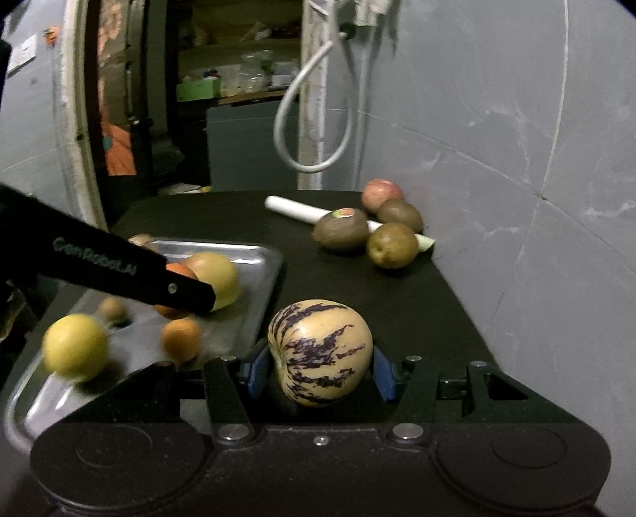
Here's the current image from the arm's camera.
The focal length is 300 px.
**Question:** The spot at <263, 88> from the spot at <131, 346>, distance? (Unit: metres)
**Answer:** Looks like 1.875 m.

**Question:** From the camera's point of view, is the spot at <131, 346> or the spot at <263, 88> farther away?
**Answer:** The spot at <263, 88>, it's more distant.

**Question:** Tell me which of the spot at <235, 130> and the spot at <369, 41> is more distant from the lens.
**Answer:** The spot at <235, 130> is deeper.

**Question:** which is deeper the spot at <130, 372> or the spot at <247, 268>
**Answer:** The spot at <247, 268> is the farther one.

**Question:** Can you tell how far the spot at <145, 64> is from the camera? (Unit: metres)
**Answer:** It's roughly 0.964 m from the lens.

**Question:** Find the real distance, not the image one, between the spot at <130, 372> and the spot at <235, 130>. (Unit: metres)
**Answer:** They're about 1.006 m apart.

